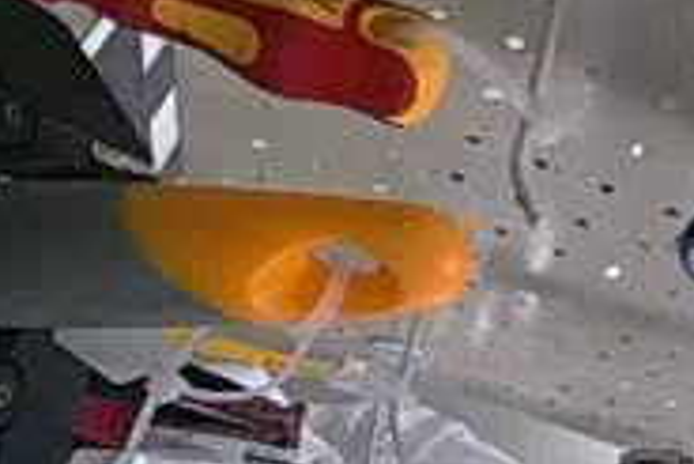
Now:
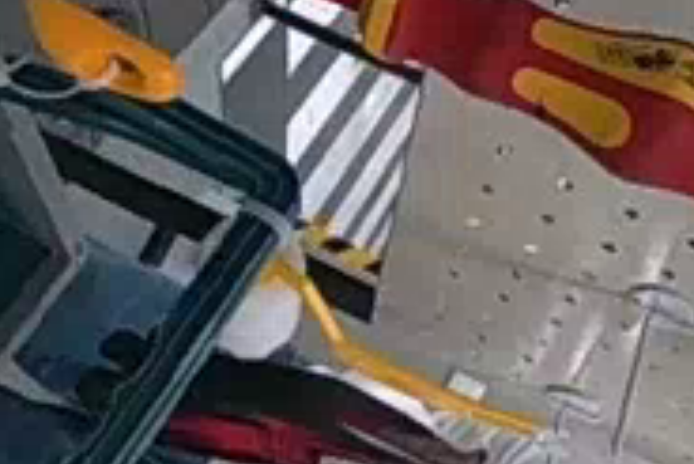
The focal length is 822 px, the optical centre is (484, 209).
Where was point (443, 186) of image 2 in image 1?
[219, 145]
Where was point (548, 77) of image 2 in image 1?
[184, 4]
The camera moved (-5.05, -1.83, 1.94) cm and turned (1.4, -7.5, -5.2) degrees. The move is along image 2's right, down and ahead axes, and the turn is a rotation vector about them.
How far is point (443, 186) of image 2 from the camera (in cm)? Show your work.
Match in image 1: (219, 145)
Lens distortion: small
Corrected for the turn = (219, 145) rotated by (-1.4, 7.5, 5.2) degrees = (340, 149)
Shift in x = 340 - 443 = -103 px
Pixels from centre = 340 - 484 = -144 px
Depth = (focal length * move right - pixels from centre * move ahead) / shift = (822 * (-5.05) - (-144) * 1.94) / (-103) = (-4151.1 - (-279.36)) / (-103) = -3871.74 / (-103) = 37.6 cm
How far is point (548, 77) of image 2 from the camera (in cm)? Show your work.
Match in image 1: (184, 4)
Lens distortion: small
Corrected for the turn = (184, 4) rotated by (-1.4, 7.5, 5.2) degrees = (320, 12)
Shift in x = 320 - 548 = -228 px
Pixels from centre = 320 - 484 = -164 px
Depth = (focal length * move right - pixels from centre * move ahead) / shift = (822 * (-5.05) - (-164) * 1.94) / (-228) = (-4151.1 - (-318.16)) / (-228) = -3832.94 / (-228) = 16.8 cm
